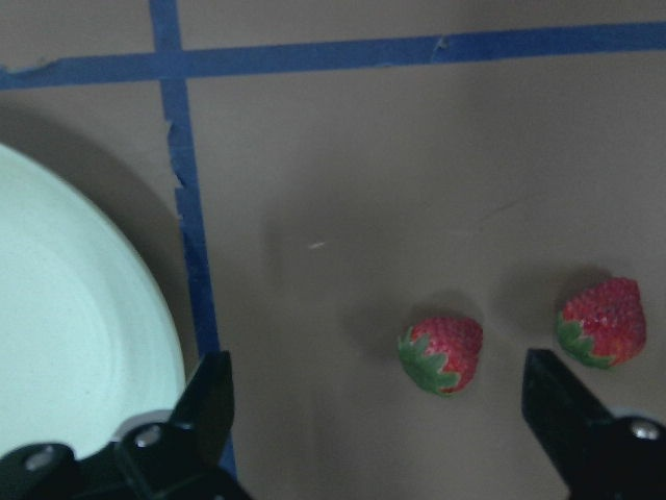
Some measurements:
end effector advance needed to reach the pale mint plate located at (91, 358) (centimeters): 4.2
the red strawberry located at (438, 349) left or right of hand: right
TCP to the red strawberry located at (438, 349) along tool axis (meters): 0.030
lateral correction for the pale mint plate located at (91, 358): left
